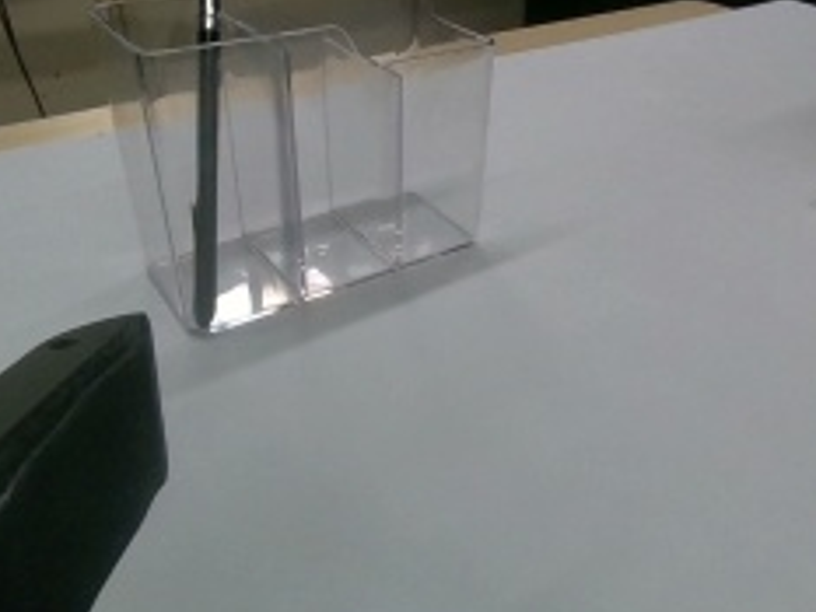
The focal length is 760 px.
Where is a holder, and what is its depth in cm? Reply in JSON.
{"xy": [351, 78], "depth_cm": 24.7}
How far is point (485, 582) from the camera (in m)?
0.192
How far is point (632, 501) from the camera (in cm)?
21.4
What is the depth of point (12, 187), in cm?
35.8
